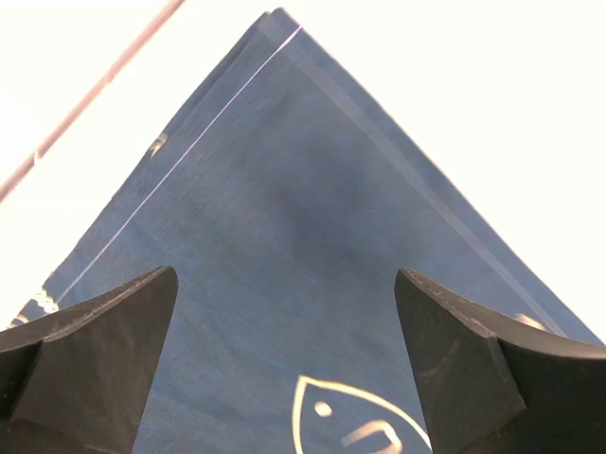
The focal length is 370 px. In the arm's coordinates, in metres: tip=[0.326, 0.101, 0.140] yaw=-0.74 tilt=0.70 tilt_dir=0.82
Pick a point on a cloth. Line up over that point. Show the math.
Cloth: pixel (289, 213)
Going straight down, the gripper lands at: (290, 227)
Gap right in the image ≈ -0.001 m
Gap up in the image ≈ 0.010 m
Image right, in the arm's axes = (cos(yaw), sin(yaw)) = (cos(-0.74), sin(-0.74)) = (0.738, -0.674)
Image up, in the arm's axes = (-sin(yaw), cos(yaw)) = (0.674, 0.738)
Move = gap right · image right + gap up · image up = -0.001 · (0.738, -0.674) + 0.010 · (0.674, 0.738) = (0.006, 0.008) m
Target = tip + move = (0.326, 0.101) + (0.006, 0.008) = (0.332, 0.109) m
Distance to move = √(0.006² + 0.008²) = 0.010 m
Lined up to begin with (within 0.02 m)? 0.010 < 0.02, so yes
